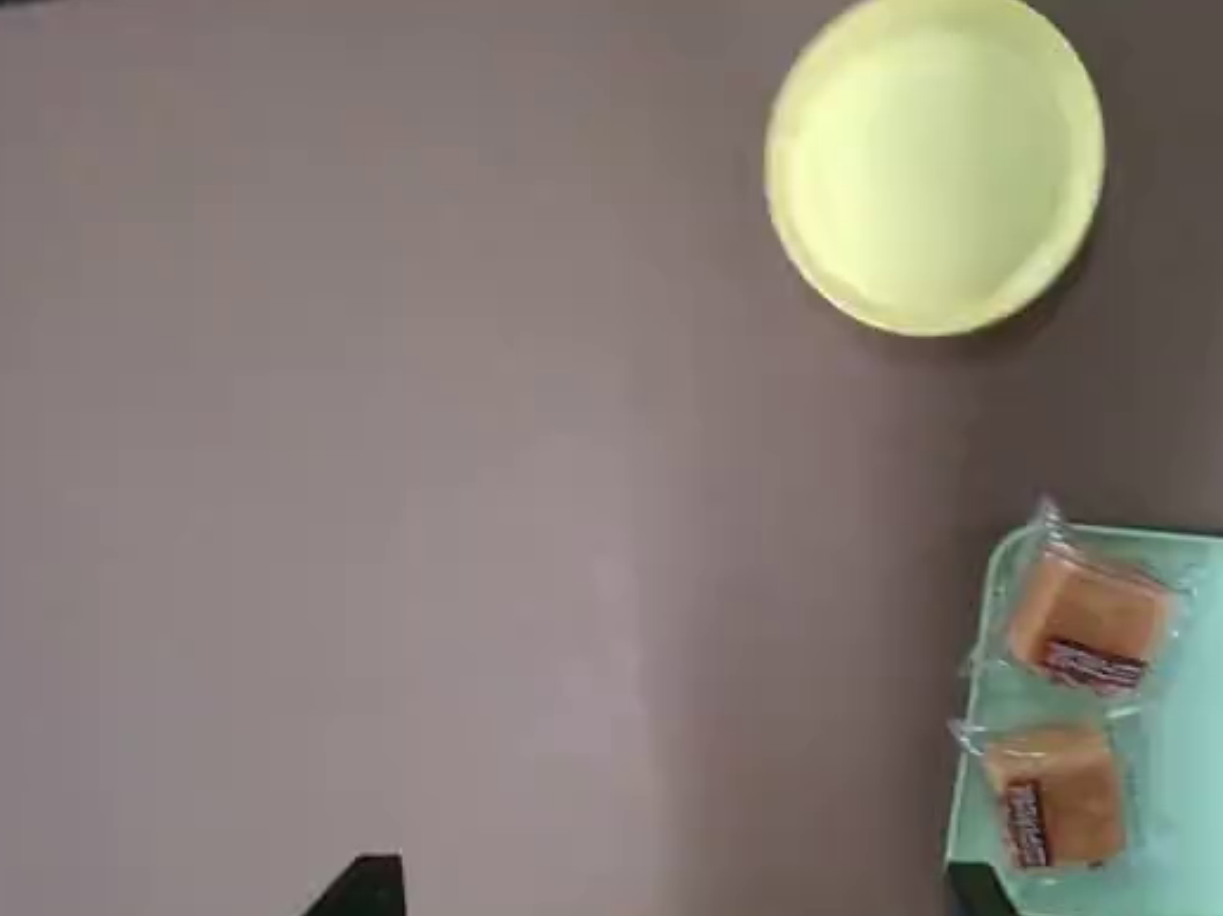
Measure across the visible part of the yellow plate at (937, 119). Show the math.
Physical size ~ 18.7 cm
Edges: (767, 165), (1103, 165)
Size in pixels = 1103 - 767 = 336 px
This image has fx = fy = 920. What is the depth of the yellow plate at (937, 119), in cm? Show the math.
Distance = focal length * physical size / size in pixels = 920 * 18.7 / 336 = 51.2 cm
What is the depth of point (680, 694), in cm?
60.5
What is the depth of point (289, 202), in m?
0.56
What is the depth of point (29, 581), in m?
0.62
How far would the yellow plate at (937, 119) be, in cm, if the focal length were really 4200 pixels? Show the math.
Distance = focal length * physical size / size in pixels = 4200 * 18.7 / 336 = 233.8 cm
